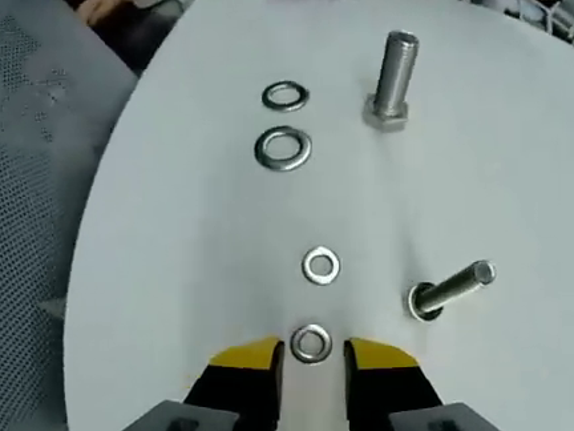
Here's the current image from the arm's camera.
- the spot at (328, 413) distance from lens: 10.6cm
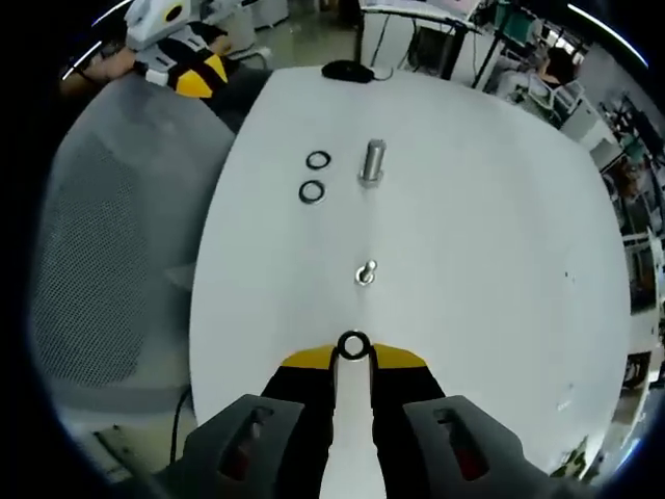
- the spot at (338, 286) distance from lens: 23.6cm
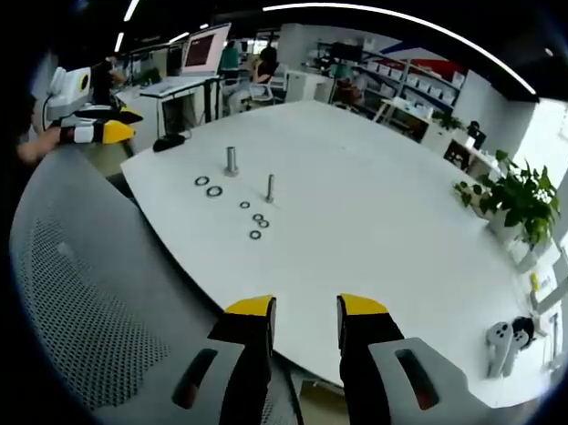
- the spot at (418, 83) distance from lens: 310.1cm
